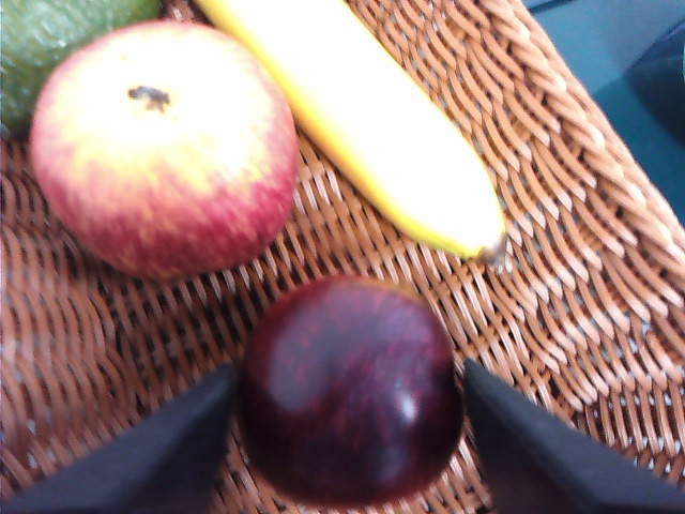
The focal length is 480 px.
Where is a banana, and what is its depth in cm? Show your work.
Location: (364, 119)
Opposite edges: (322, 149), (406, 73)
Span in the image = √((406 − 322)² + (149 − 73)²) = 113 px
True span ≈ 3.8 cm
Depth = focal length × true span / span in the image = 480 × 3.8 / 113 = 16.1 cm
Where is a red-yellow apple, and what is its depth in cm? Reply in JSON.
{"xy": [162, 145], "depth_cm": 11.6}
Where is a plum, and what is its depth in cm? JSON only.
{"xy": [348, 391], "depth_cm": 10.3}
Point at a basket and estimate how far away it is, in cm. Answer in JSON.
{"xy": [557, 214], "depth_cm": 15.7}
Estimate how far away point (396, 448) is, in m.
0.102
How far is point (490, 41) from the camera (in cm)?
16.0
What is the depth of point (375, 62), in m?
0.160
